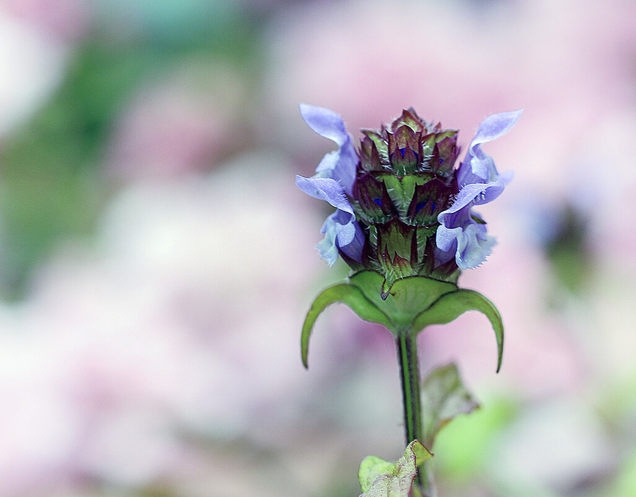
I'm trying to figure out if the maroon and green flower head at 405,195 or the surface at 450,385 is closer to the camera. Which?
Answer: The maroon and green flower head at 405,195
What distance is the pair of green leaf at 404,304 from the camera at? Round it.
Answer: 5 inches
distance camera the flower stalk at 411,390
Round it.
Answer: 5 inches
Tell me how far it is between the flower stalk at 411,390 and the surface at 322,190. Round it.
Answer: 1 inch
